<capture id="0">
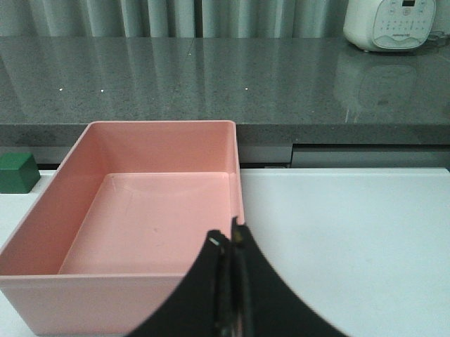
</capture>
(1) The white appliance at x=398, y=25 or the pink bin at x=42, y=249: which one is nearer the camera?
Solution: the pink bin
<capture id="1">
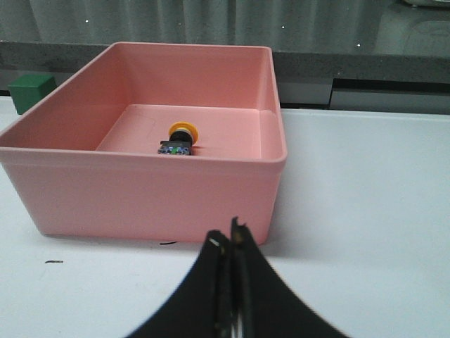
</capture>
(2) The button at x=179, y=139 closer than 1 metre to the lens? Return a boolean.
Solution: true
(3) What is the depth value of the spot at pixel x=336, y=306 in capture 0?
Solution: about 0.399 metres
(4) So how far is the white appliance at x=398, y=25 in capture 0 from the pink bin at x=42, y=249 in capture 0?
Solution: about 0.906 metres
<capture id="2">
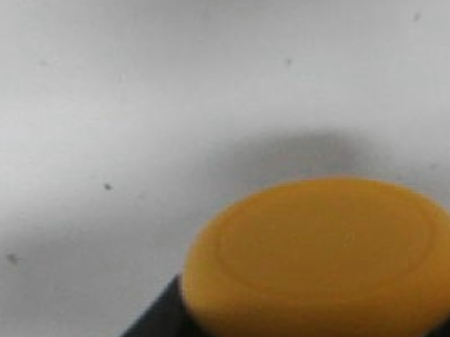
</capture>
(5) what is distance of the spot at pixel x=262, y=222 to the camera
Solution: about 0.114 metres
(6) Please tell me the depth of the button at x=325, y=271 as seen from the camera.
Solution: about 0.104 metres
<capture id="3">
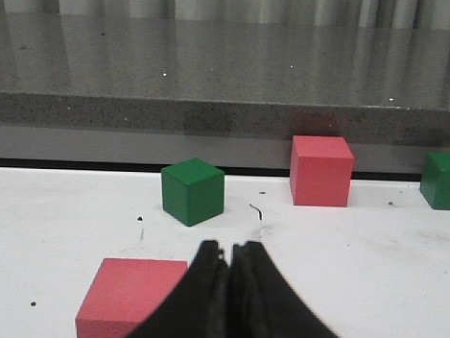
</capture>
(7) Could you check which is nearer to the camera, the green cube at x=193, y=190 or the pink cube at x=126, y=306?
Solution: the pink cube
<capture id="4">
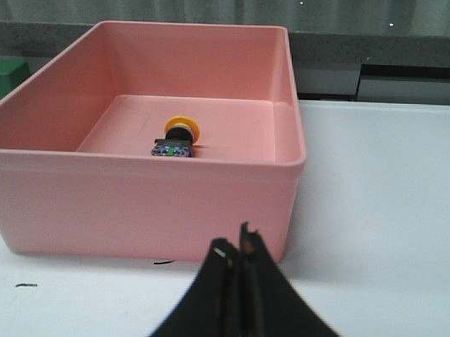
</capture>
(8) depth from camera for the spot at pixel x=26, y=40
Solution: about 0.565 metres
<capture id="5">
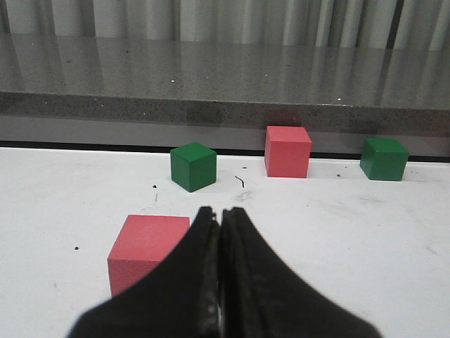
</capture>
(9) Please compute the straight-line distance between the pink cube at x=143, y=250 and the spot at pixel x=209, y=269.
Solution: about 0.222 metres
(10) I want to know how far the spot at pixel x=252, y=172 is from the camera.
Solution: about 0.536 metres
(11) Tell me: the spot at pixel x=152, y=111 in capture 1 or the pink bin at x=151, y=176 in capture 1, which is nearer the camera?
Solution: the pink bin at x=151, y=176 in capture 1
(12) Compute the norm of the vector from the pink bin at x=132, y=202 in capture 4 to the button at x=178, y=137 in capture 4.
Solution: about 0.149 metres
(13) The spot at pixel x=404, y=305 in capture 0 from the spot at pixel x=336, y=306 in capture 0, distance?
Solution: about 0.077 metres
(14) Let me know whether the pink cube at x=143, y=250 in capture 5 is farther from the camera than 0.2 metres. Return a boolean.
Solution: true
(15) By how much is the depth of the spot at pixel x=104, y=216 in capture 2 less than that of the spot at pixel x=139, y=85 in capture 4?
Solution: 0.411 metres
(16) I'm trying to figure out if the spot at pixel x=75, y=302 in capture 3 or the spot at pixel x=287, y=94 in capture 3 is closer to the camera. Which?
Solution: the spot at pixel x=75, y=302 in capture 3
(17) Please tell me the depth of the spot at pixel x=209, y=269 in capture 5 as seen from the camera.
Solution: about 0.081 metres
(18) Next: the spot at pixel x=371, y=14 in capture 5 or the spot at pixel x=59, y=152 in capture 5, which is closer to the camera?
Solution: the spot at pixel x=59, y=152 in capture 5
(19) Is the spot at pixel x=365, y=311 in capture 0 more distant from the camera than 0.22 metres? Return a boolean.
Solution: true
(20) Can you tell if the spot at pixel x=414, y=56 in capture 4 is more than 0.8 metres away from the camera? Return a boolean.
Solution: false
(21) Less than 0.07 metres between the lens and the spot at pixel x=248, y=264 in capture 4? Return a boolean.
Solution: false
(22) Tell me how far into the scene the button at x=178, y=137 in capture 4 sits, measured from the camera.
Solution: about 0.430 metres
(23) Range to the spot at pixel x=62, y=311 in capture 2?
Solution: about 0.164 metres
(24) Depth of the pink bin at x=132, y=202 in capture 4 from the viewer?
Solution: about 0.293 metres
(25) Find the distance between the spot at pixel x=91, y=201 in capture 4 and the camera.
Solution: about 0.295 metres
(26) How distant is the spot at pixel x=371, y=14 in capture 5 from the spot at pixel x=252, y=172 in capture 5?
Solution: about 0.842 metres
